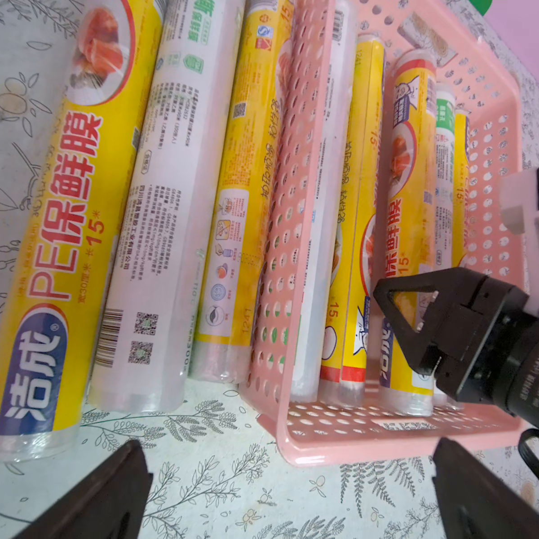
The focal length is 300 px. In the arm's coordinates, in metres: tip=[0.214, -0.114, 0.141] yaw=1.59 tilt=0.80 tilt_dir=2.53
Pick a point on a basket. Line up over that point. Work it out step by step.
Basket: pixel (322, 435)
Where the gripper would land: (197, 382)
Gap right in the picture ~ 0.056 m
Gap up in the picture ~ -0.022 m
Picture right, in the arm's axes = (cos(yaw), sin(yaw)) = (cos(1.59), sin(1.59)) = (-0.019, 1.000)
Picture up, in the arm's axes = (-sin(yaw), cos(yaw)) = (-1.000, -0.019)
Move = gap right * picture right + gap up * picture up = 0.056 * (-0.019, 1.000) + (-0.022) * (-1.000, -0.019) = (0.021, 0.056) m
New position = tip + move = (0.214, -0.114) + (0.021, 0.056) = (0.235, -0.058) m
Distance to move = sqrt(0.021**2 + 0.056**2) = 0.060 m
Lined up before the move (within 0.02 m)? 0.060 >= 0.02, so no
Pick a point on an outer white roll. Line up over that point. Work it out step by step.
Outer white roll: pixel (154, 293)
Where the gripper would land: (197, 382)
Gap right in the picture ~ -0.035 m
Gap up in the picture ~ 0.052 m
Picture right, in the arm's axes = (cos(yaw), sin(yaw)) = (cos(1.59), sin(1.59)) = (-0.019, 1.000)
Picture up, in the arm's axes = (-sin(yaw), cos(yaw)) = (-1.000, -0.019)
Move = gap right * picture right + gap up * picture up = -0.035 * (-0.019, 1.000) + 0.052 * (-1.000, -0.019) = (-0.051, -0.036) m
New position = tip + move = (0.214, -0.114) + (-0.051, -0.036) = (0.163, -0.150) m
Distance to move = sqrt((-0.051)**2 + (-0.036)**2) = 0.062 m
Lined up before the move (within 0.02 m)? 0.062 >= 0.02, so no
